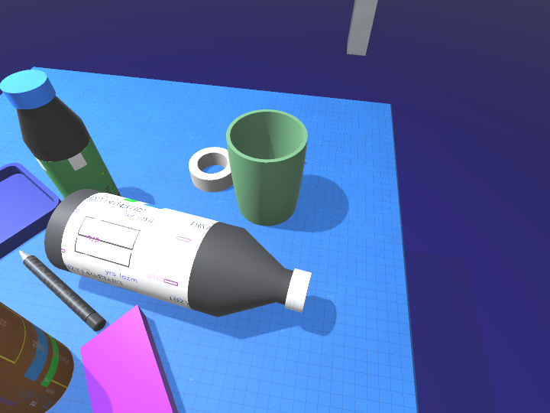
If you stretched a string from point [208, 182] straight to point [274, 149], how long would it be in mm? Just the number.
76
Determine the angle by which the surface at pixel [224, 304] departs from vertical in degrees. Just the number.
13
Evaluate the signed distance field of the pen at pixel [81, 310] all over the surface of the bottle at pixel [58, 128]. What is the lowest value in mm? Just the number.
49
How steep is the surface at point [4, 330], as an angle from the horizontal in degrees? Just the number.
90
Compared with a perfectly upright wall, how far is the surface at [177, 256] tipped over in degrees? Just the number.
64
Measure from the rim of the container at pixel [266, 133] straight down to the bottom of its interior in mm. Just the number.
87
